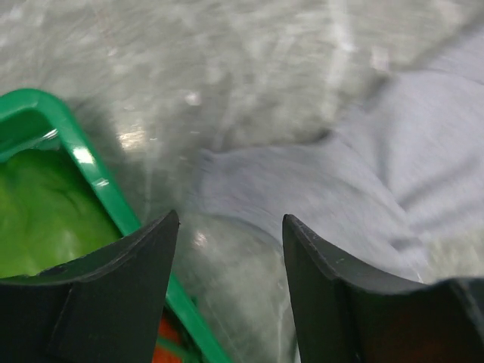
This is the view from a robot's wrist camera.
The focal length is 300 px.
(1) Fingertips to the grey garment at 392,183: how far?
Solution: Approximately 21.4 cm.
